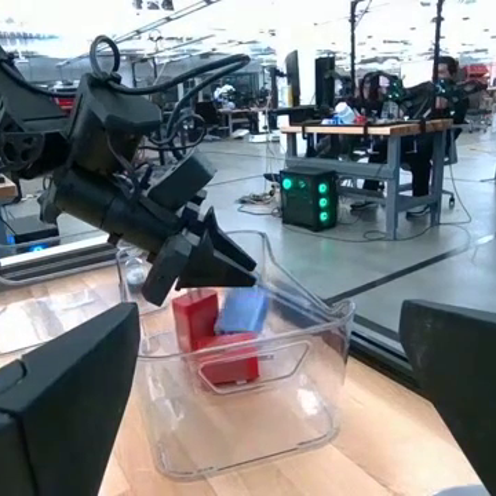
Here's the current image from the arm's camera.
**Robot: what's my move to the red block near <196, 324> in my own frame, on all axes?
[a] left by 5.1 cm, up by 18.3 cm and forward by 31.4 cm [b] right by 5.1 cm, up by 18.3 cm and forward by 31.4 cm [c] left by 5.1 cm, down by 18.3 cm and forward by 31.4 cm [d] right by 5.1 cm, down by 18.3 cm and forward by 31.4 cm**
c

